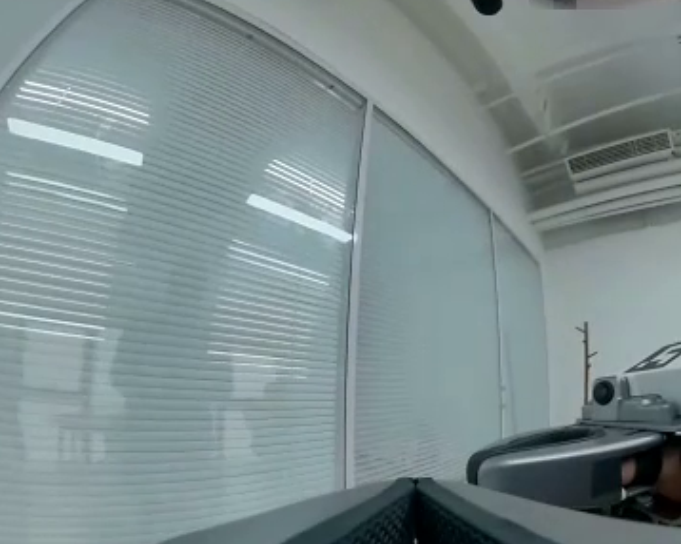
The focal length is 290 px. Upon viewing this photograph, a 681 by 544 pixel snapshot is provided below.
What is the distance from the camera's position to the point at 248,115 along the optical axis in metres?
0.87

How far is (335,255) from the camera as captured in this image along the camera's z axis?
934 mm

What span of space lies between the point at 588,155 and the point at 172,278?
264.4cm

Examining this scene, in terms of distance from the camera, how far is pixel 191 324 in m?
0.64

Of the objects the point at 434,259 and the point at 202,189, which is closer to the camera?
the point at 202,189

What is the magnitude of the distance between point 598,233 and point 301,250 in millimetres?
2652

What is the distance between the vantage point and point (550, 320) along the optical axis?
2057 millimetres

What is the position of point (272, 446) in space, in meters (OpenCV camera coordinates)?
(-0.190, 0.427, 0.651)

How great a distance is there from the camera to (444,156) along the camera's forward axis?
4.872ft

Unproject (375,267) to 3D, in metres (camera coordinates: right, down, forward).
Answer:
(0.120, -0.019, 1.009)

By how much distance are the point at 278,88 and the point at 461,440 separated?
1.56 metres

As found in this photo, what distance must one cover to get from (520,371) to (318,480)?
59.19 inches

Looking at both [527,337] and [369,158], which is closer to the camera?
[369,158]

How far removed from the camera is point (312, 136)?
3.317 ft

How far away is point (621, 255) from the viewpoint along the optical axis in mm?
1749

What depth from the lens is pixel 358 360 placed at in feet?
2.82

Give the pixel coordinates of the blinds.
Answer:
(90, 143)
